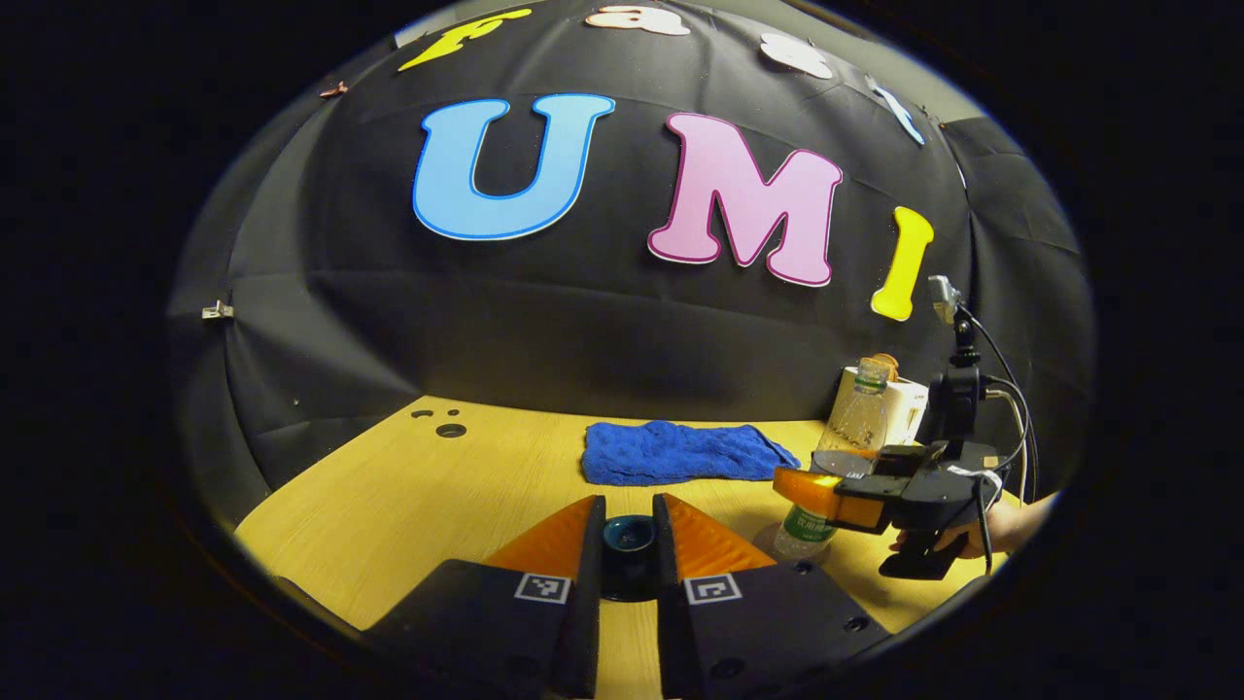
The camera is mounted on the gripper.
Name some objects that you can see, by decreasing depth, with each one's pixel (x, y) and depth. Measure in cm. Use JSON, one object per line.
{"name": "blue cloth", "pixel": [655, 452], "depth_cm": 46.7}
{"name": "pink letter M", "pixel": [717, 164], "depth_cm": 40.9}
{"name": "blue letter U", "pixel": [446, 198], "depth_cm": 37.4}

